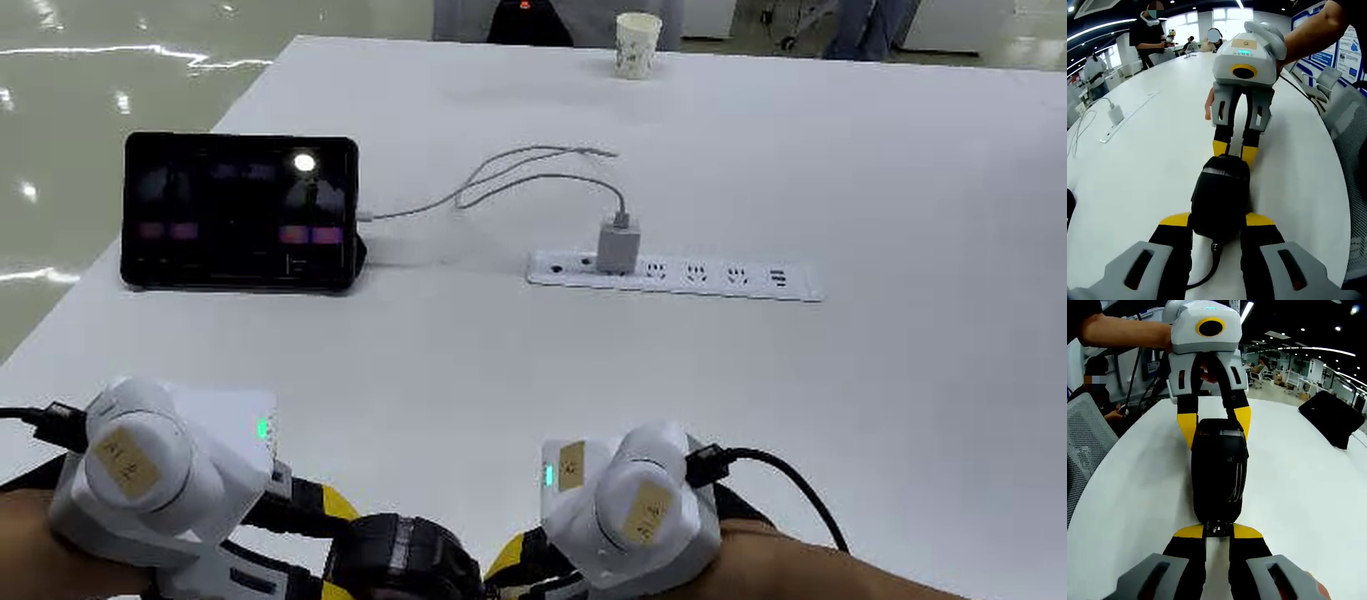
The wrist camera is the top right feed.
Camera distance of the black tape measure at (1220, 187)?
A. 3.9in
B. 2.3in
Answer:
A.
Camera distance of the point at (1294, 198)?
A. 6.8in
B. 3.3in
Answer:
A.
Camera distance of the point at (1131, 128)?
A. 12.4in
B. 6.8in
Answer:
A.
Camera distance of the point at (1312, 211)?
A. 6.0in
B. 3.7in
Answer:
A.
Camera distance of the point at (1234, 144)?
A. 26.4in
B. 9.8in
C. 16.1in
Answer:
B.
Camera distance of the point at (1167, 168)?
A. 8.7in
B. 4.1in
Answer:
A.
